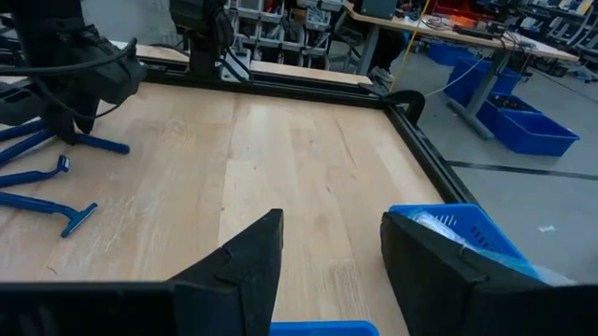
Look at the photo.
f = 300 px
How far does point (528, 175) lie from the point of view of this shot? 228.2 cm
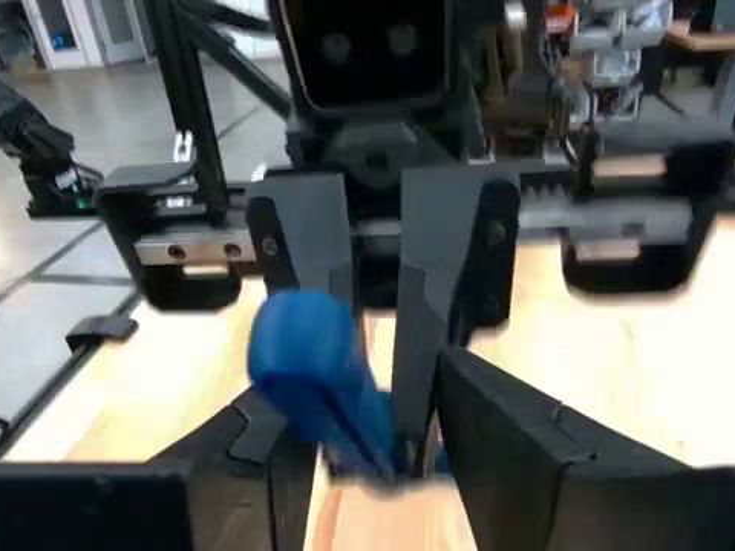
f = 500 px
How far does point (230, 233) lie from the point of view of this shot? 16.6 cm
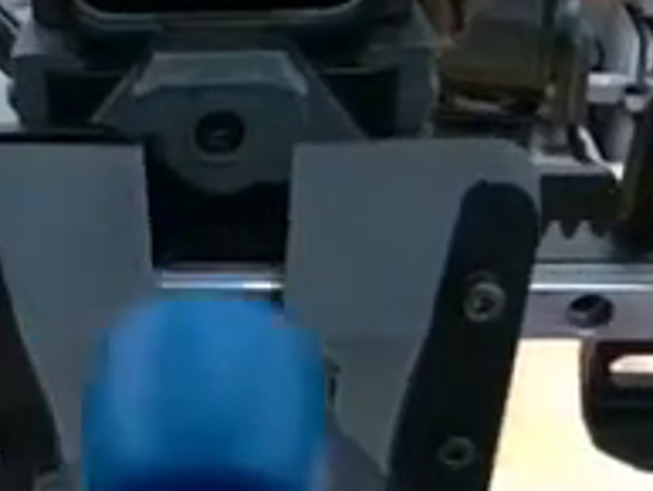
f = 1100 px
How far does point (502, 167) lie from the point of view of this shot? 14.2 cm
